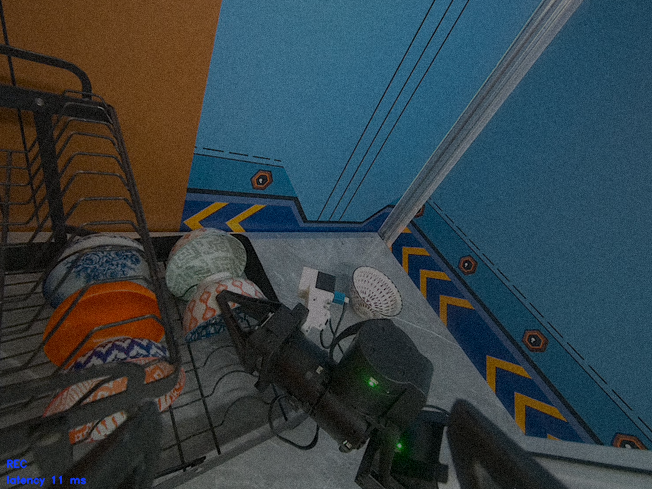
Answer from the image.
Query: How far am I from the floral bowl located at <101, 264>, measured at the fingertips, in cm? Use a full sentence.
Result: The gap between the jaw tips and the floral bowl located at <101, 264> is about 32.8 cm.
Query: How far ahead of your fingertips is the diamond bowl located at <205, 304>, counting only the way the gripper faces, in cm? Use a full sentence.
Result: The approach depth from the fingertips to the diamond bowl located at <205, 304> is about 22.5 cm.
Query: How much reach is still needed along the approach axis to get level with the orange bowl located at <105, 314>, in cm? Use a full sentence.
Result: The remaining forward travel before the fingers are even with the orange bowl located at <105, 314> is 18.7 cm.
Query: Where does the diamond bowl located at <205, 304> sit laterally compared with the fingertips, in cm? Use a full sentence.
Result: The off-center distance of the diamond bowl located at <205, 304> from the gripper centerline is 11.6 cm left.
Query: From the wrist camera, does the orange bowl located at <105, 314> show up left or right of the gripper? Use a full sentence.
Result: Relative to the end effector, the orange bowl located at <105, 314> falls on the left.
